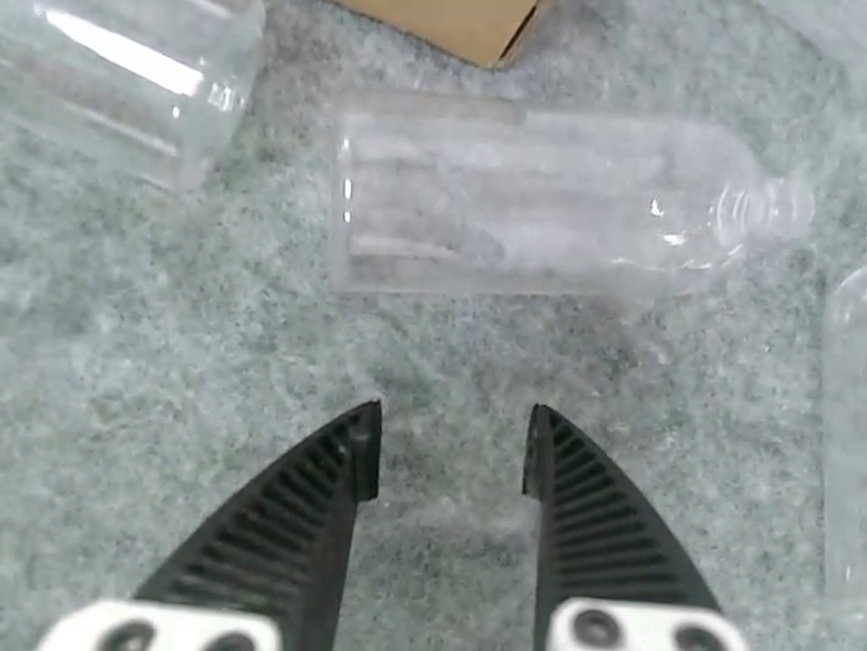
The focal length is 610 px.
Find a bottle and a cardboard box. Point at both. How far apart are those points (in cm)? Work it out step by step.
Bottle: pixel (465, 195), depth ≈ 15.5 cm
Cardboard box: pixel (485, 33), depth ≈ 14.9 cm
Difference in the image plane ≈ 3.8 cm
Depth difference = 15.5 − 14.9 = 0.6 cm
Total distance = √(difference in the image plane² + depth difference²) = √(3.8² + 0.6²) = 3.8 cm
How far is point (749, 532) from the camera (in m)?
0.16
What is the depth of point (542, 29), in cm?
16.8
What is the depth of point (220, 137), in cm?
14.3
